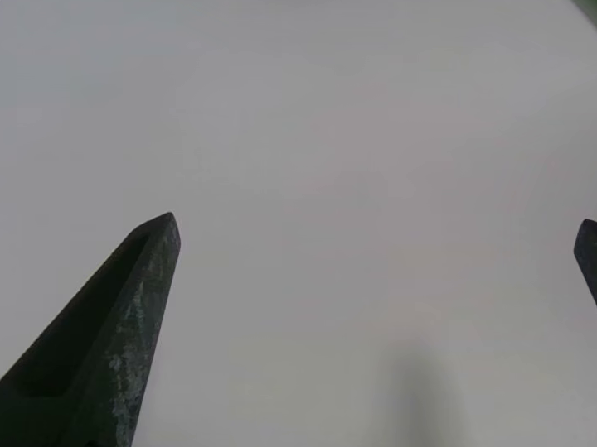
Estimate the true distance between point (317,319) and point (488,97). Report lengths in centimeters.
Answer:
15.3 cm
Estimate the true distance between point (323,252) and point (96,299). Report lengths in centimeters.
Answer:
14.4 cm
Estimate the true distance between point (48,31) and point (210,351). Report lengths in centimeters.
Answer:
33.0 cm
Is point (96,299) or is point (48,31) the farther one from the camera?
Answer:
point (48,31)
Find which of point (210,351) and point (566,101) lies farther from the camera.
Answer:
point (566,101)
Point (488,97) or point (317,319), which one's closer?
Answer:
point (317,319)
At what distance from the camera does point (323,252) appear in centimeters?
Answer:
23.0 cm
